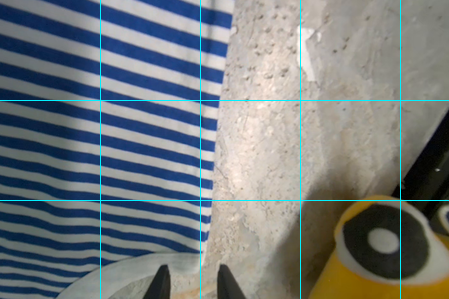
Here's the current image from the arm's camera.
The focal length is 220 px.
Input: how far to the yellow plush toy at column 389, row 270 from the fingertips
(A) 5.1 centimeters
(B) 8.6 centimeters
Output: B
